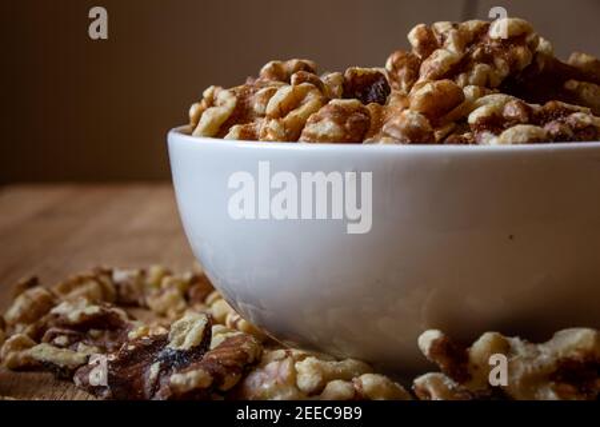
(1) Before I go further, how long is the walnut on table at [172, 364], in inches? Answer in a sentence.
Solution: The longest side of the walnut on table at [172, 364] is approximately 1.5in.
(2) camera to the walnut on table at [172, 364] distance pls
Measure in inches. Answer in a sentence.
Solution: The walnut on table at [172, 364] lies at roughly 12.0in from the camera.
